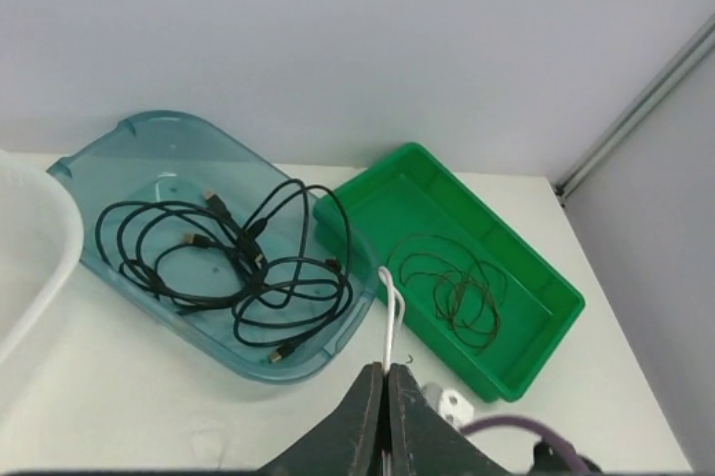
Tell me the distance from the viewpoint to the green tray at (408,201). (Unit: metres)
0.875 m
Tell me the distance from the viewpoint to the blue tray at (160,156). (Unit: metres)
0.689 m
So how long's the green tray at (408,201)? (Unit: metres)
0.372 m
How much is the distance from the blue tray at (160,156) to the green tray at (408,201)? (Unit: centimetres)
37.4 cm
